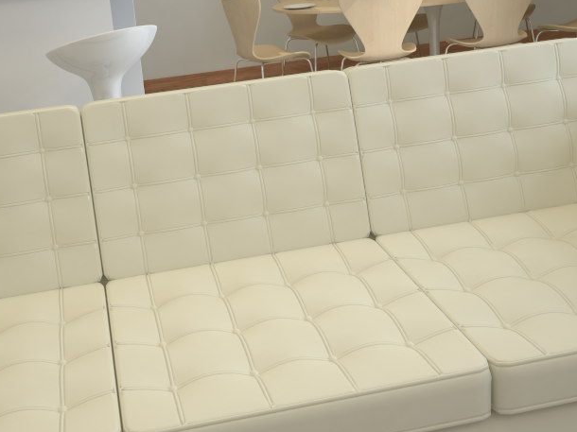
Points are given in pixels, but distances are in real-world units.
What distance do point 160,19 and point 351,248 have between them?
4712mm

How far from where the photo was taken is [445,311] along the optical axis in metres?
2.07

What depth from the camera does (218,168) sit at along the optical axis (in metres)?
2.38

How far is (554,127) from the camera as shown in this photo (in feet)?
8.57

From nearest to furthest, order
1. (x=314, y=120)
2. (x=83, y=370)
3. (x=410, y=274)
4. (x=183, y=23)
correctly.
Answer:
1. (x=83, y=370)
2. (x=410, y=274)
3. (x=314, y=120)
4. (x=183, y=23)

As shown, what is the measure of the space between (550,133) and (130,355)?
4.74 feet

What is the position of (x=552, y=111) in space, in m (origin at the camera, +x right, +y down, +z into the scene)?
(0.80, -0.32, 2.60)

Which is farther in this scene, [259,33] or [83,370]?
[259,33]

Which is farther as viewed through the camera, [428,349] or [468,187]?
[468,187]

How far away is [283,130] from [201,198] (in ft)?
1.01

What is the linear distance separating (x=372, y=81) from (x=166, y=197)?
692 mm

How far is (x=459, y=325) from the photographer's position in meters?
2.01

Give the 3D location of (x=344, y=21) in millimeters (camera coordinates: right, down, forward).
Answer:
(482, -1658, 7069)

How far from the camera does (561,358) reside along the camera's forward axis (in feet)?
6.16

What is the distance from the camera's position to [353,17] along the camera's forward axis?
488 cm

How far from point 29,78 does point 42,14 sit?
0.29 m

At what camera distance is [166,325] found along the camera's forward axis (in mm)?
2090

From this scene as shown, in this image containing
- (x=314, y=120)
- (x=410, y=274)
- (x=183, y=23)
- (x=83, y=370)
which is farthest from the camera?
(x=183, y=23)

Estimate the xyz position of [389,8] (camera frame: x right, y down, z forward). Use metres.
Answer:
(0.59, -1.21, 4.86)

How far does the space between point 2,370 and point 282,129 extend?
100cm

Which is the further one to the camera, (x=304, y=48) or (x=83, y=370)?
(x=304, y=48)

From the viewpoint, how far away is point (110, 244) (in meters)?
2.32

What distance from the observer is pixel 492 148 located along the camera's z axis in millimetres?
2564
